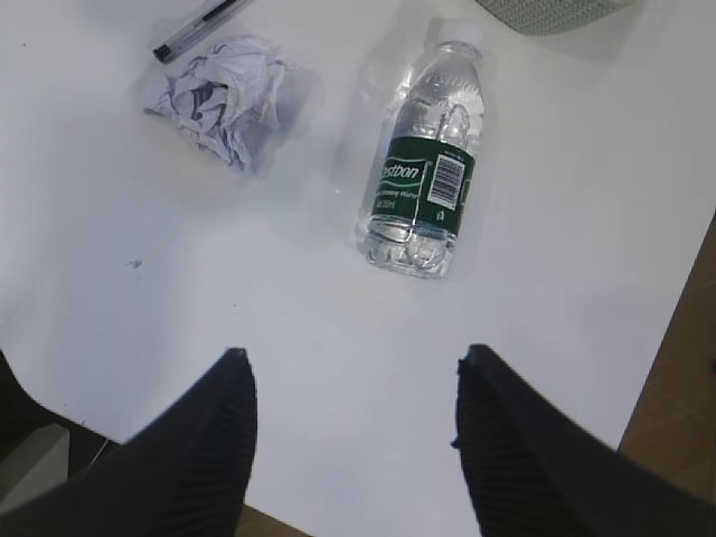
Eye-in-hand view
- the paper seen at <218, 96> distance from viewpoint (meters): 0.317
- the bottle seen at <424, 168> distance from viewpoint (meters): 0.346
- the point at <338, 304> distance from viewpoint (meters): 0.382
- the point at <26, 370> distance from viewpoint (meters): 0.322
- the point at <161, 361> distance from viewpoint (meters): 0.345
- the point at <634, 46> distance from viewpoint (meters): 0.476
